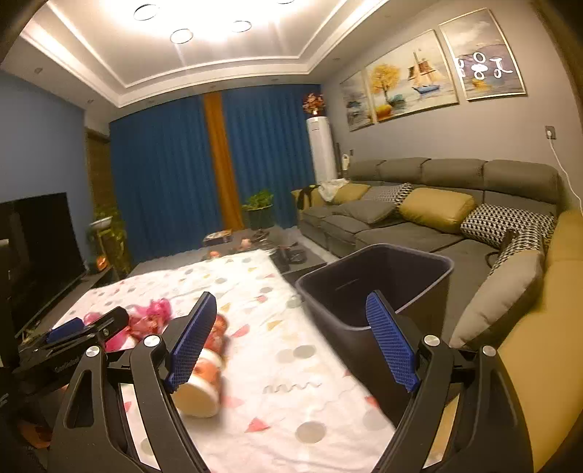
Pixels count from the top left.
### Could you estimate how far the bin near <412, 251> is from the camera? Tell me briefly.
I'd say 16.1 in.

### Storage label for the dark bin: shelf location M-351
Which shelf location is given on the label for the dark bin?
The label gives shelf location M-351.

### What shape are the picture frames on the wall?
Rectangular

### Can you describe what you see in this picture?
A living room with a grey sofa, cushions, blue curtains and wall pictures, seen past a table with a patterned white cloth that has a dark bin and some pink and orange items on it.

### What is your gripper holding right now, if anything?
Nothing

